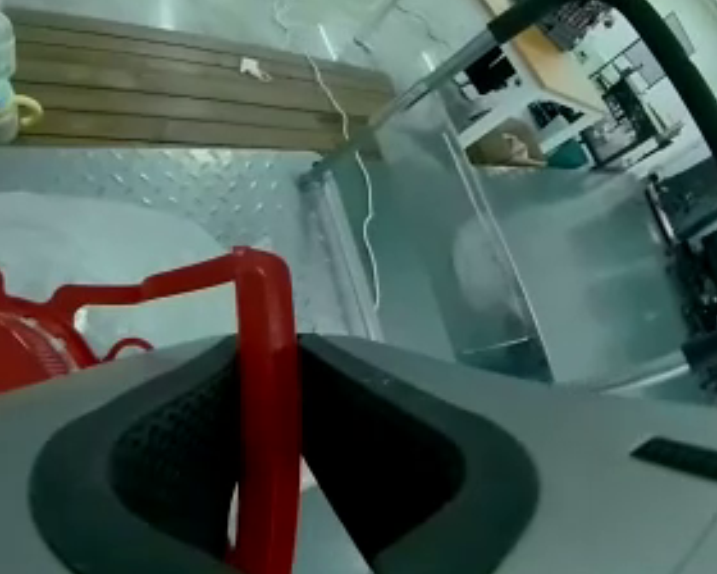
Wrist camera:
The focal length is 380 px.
measured depth of the surface at <462, 326> - 62 centimeters
farther target (the surface at <218, 26>, the surface at <195, 160>) - the surface at <218, 26>
the surface at <311, 247> z-depth - 77 centimeters
depth reading for the surface at <628, 175> - 333 centimeters
the surface at <49, 98> z-depth - 74 centimeters
